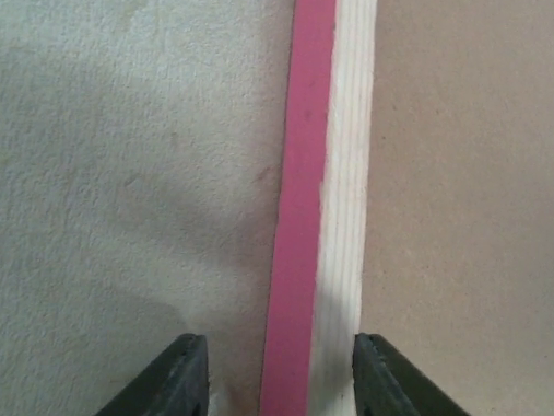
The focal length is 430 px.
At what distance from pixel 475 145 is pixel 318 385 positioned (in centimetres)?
10.3

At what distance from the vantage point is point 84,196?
89 millimetres

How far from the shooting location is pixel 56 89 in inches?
3.46

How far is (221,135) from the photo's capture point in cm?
10.7

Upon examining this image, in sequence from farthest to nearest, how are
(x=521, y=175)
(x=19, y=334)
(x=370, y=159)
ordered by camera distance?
1. (x=521, y=175)
2. (x=370, y=159)
3. (x=19, y=334)

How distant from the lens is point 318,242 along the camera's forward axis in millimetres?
98

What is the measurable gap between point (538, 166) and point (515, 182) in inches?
0.70

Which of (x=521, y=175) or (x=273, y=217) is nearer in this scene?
(x=273, y=217)

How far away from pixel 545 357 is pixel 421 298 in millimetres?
80

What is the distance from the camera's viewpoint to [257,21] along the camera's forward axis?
0.382 feet

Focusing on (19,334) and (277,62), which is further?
(277,62)

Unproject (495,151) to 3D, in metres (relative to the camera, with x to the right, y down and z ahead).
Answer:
(0.080, -0.021, 0.155)

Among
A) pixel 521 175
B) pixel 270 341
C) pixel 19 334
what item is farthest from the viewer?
pixel 521 175

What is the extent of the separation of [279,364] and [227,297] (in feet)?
0.07

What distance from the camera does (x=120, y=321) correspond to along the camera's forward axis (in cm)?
9.1

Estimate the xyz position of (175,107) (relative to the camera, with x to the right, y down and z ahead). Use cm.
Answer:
(-2.4, -2.4, 10.2)

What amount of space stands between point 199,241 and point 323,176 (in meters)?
0.03

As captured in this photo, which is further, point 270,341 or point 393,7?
point 393,7

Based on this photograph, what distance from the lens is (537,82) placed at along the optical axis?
0.568ft

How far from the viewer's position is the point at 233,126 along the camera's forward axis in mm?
110

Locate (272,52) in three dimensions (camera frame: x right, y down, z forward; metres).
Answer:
(-0.001, -0.043, 0.118)

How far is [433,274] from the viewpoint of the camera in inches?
5.24

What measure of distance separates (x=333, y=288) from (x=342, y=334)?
1.0 centimetres
